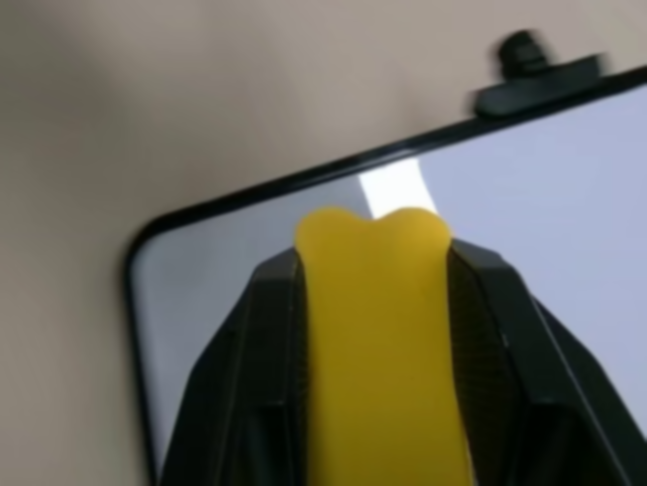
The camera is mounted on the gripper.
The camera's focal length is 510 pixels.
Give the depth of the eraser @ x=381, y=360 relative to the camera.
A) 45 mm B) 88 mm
B
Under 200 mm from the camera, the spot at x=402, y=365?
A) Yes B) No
A
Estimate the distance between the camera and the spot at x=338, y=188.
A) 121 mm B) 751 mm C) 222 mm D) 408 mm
A
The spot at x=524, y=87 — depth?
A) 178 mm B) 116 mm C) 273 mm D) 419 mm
B
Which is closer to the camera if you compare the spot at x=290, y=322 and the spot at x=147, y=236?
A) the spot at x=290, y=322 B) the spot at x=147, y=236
A
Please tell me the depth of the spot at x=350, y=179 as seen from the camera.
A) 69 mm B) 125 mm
B
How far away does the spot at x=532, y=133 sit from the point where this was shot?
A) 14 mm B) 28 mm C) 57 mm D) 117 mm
D
